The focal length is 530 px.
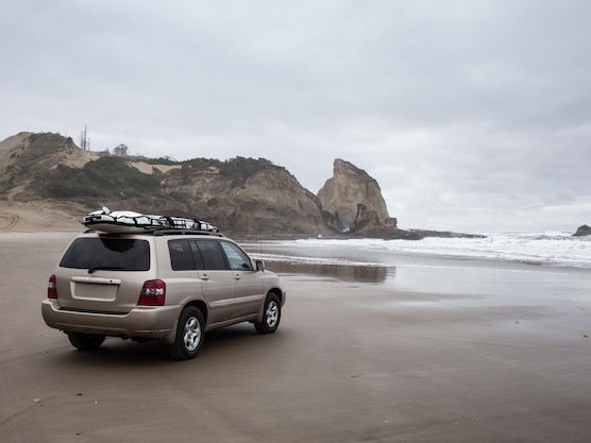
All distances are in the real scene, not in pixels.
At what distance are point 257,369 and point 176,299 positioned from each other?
1.36 meters

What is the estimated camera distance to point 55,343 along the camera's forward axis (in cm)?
790

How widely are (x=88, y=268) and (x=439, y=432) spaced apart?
4.71m

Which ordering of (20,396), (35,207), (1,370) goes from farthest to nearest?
(35,207), (1,370), (20,396)

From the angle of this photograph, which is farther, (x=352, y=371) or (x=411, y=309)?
(x=411, y=309)

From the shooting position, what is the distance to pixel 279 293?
9.35 m

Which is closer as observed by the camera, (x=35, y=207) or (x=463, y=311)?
(x=463, y=311)

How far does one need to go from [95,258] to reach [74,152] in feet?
262

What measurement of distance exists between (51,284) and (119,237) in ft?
3.67

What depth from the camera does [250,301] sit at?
333 inches

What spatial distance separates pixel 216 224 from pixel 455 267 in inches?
2085

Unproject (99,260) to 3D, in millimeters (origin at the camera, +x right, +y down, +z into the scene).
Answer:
(-2538, 510, 6864)

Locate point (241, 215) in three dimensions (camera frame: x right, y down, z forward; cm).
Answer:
(-783, -92, 7733)

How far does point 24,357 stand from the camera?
703cm

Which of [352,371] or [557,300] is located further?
[557,300]

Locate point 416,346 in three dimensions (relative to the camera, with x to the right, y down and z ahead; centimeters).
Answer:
(182, 189, 798)

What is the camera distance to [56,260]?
71.6ft

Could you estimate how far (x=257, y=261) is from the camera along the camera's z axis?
28.5ft

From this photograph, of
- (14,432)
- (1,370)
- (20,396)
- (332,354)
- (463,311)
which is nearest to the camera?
(14,432)

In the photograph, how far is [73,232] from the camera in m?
49.9

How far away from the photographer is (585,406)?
17.3 ft

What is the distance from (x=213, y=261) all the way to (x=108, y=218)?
177cm

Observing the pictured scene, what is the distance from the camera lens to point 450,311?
11.6 meters
